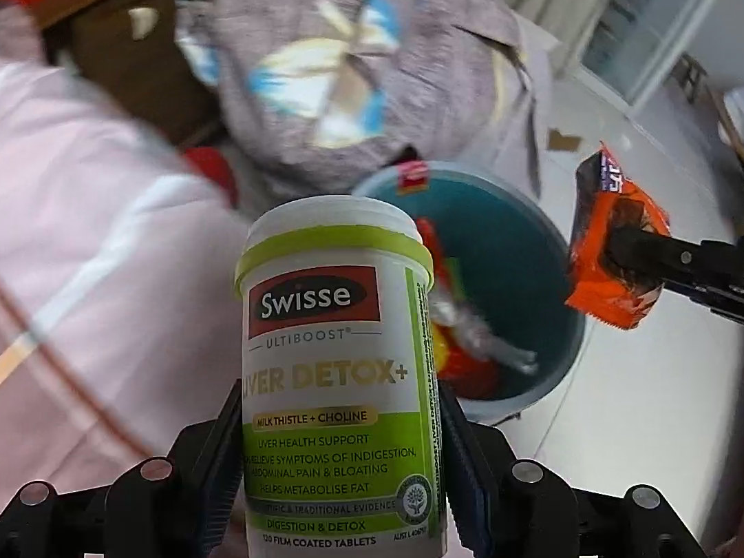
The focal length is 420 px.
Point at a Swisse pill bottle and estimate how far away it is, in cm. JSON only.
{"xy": [341, 390], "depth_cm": 8.3}
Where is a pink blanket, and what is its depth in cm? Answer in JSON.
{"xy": [28, 253], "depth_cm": 21.1}
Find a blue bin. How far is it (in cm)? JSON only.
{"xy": [558, 349], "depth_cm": 32.1}
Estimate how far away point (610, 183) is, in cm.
16.3
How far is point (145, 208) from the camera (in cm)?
22.1
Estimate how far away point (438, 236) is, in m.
0.441
